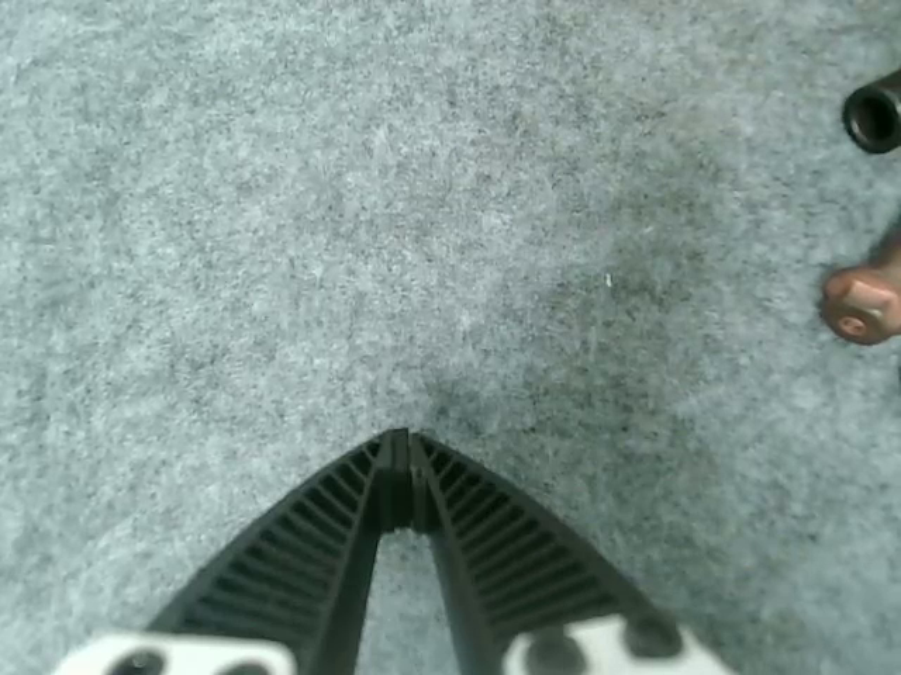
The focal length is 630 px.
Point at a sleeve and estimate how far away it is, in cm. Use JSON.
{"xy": [873, 117], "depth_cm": 16.3}
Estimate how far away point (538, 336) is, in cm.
16.1
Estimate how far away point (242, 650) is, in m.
0.071
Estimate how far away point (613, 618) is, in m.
0.076
